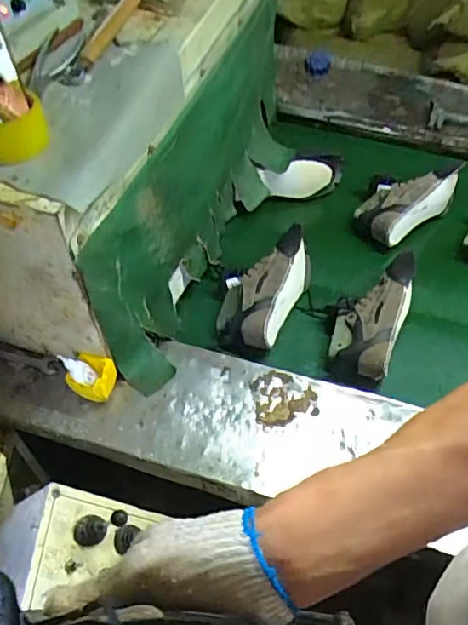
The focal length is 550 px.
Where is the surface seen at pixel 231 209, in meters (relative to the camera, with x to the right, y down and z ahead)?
(-0.003, -0.212, 1.227)

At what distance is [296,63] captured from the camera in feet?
5.02

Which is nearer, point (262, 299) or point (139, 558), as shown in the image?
point (139, 558)

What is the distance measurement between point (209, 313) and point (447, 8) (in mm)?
1472

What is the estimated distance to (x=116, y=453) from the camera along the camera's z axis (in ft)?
2.83

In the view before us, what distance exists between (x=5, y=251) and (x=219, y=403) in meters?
0.39

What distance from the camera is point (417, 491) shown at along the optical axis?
332mm

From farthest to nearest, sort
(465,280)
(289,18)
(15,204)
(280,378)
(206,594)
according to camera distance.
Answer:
(289,18)
(465,280)
(280,378)
(15,204)
(206,594)

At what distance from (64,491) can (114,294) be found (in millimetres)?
301

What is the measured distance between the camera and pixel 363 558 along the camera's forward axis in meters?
0.31

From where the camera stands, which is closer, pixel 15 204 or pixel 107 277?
pixel 15 204

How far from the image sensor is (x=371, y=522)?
317 millimetres

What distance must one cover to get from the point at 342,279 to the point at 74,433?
598 mm

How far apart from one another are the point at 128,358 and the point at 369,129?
0.86 m

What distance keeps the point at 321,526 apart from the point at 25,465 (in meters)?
0.85

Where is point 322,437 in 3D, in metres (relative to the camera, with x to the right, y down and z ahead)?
(0.144, 0.204, 0.869)

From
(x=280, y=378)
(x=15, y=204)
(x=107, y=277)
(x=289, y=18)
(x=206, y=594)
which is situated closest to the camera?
(x=206, y=594)

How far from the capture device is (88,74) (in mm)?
866

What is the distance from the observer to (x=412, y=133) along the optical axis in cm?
135.8

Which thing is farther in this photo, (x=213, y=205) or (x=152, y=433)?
(x=213, y=205)

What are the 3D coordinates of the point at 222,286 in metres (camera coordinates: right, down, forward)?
(-0.022, -0.047, 1.141)

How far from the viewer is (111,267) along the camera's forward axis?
83.0 centimetres

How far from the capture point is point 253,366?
938 millimetres
